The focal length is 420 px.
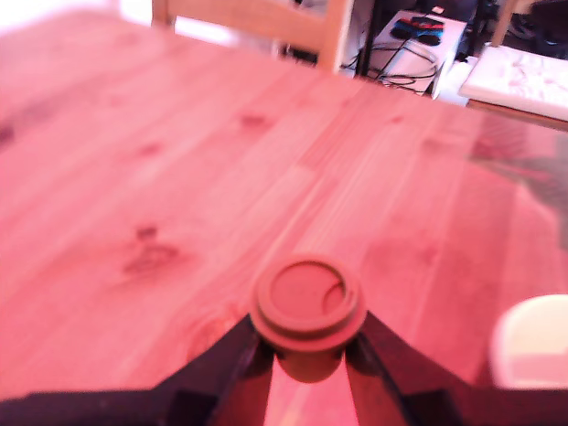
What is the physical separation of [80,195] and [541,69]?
1.296 meters

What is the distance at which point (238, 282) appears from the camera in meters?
0.276

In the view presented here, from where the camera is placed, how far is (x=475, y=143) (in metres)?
0.414

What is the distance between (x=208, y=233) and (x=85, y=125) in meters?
0.194

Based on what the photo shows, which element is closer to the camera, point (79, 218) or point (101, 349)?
point (101, 349)

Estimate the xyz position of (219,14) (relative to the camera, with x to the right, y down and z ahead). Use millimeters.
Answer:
(-100, -312, 655)

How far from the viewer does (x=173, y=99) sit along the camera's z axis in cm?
45.1

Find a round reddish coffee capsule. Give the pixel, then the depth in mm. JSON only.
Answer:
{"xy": [307, 302], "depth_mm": 100}

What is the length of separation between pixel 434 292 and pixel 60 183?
0.298 meters

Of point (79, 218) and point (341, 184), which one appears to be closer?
point (79, 218)

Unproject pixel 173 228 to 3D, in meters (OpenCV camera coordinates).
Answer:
(-0.082, 0.011, 0.310)

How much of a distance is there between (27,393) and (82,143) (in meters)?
0.233

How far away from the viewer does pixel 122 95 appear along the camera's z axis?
1.483 feet

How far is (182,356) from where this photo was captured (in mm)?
236

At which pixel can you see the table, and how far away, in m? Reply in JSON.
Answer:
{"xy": [159, 151], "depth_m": 0.381}

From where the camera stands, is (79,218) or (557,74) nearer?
(79,218)

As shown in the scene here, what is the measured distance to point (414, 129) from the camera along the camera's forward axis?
0.430 metres

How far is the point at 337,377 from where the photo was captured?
23.1 centimetres

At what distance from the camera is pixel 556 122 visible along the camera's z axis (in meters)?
1.053
